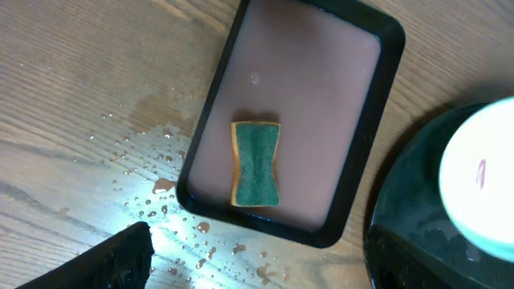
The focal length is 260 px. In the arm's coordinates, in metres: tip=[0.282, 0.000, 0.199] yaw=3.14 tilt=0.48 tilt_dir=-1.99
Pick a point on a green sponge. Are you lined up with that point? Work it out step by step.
Green sponge: at (255, 135)
Going straight down, the gripper lands at: (220, 170)
Offset right in the picture: about 0.035 m
Offset up in the picture: about 0.040 m
Picture right, in the arm's axes = (cos(yaw), sin(yaw)) = (cos(3.14), sin(3.14)) = (-1.000, 0.002)
Picture up, in the arm's axes = (-sin(yaw), cos(yaw)) = (-0.002, -1.000)
Move = offset right * picture right + offset up * picture up = 0.035 * (-1.000, 0.002) + 0.040 * (-0.002, -1.000) = (-0.035, -0.040) m
Goal = tip + move = (0.282, 0.000) + (-0.035, -0.040) = (0.247, -0.040) m
Length of the move = sqrt((-0.035)^2 + (-0.040)^2) = 0.053 m
Lined up (within 0.02 m)? 0.053 >= 0.02, so no
